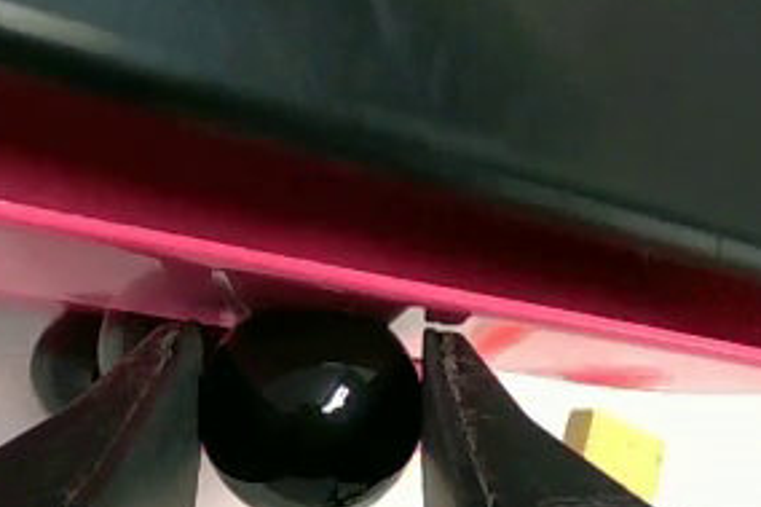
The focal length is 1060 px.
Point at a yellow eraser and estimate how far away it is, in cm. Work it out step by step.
Pixel: (641, 460)
Opposite edges: (565, 425), (658, 471)
Apparent size = √((658 − 565)² + (471 − 425)²) = 104 px
Actual size ≈ 3.6 cm
Distance from the camera = focal length × actual size / apparent size = 1060 × 3.6 / 104 = 36.7 cm
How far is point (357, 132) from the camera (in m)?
0.117
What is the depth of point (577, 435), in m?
0.347
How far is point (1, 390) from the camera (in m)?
0.269
